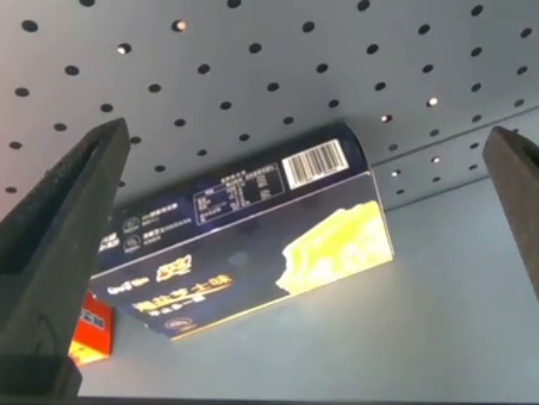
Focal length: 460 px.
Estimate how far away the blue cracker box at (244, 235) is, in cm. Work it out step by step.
Physical size ≈ 15.7 cm
Edge pixels: (93, 291), (376, 187)
Size in the image = √((376 - 93)² + (291 - 187)²) = 302 px
Distance from the camera = focal length · physical size / size in the image = 460 · 15.7 / 302 = 23.9 cm
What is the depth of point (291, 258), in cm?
26.2
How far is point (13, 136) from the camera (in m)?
0.216
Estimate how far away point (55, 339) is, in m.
0.084
